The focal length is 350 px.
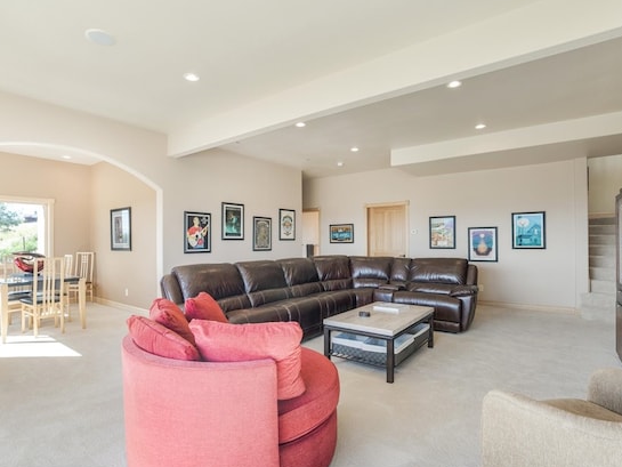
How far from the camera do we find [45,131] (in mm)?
3745

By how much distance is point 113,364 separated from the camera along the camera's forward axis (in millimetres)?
3366

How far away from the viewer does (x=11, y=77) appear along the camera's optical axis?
315 centimetres

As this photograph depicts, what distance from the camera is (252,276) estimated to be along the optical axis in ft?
15.3

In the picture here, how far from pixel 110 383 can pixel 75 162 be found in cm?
549

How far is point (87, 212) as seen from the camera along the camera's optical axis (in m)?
6.93

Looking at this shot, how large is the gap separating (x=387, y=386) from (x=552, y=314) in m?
4.51

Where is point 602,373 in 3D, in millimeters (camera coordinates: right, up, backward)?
(1473, -713, -1842)

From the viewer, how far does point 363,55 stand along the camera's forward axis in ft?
9.96

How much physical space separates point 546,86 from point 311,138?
300cm

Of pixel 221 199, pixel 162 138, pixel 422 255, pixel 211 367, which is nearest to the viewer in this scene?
pixel 211 367

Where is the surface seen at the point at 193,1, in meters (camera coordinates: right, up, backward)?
(-0.78, 1.53, -2.24)

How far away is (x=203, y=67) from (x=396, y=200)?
5421 millimetres

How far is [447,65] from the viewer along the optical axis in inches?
109

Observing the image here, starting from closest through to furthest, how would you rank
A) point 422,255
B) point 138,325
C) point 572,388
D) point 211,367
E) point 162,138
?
point 211,367
point 138,325
point 572,388
point 162,138
point 422,255

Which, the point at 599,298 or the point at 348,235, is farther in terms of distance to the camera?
the point at 348,235

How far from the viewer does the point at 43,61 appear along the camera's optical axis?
2.90 meters

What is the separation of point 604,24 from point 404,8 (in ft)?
3.99

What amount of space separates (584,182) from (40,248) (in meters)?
9.71

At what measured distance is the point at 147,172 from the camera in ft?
15.8

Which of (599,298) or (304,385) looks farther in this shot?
(599,298)

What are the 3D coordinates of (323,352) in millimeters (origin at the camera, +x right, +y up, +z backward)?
(127, -1283, -3748)

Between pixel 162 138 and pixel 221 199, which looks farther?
pixel 221 199
